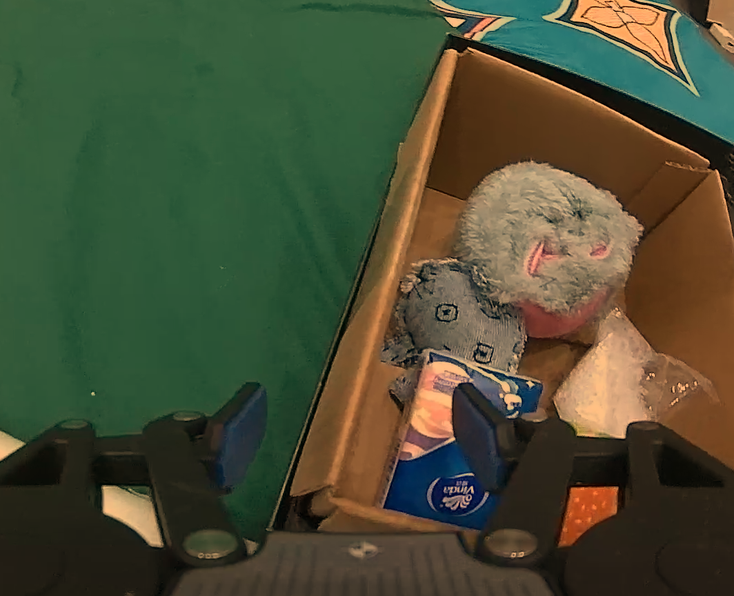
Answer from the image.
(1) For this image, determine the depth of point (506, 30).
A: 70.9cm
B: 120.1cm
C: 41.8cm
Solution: C
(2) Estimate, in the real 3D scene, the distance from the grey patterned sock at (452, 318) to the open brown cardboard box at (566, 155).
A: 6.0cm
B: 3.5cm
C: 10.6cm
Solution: C
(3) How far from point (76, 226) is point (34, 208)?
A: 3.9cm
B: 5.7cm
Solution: A
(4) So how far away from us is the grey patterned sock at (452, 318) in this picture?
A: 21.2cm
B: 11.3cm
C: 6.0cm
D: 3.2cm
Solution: A
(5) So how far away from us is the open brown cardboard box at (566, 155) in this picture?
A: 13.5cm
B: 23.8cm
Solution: B
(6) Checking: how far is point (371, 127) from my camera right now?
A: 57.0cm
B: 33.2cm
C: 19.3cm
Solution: B
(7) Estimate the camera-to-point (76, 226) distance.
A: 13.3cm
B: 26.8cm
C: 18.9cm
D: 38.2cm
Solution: B
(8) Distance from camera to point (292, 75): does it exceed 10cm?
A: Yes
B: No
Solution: A
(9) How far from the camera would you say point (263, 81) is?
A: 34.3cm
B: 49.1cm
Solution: A
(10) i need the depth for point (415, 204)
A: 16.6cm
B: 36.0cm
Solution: A
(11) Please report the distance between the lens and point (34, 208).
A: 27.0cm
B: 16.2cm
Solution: A
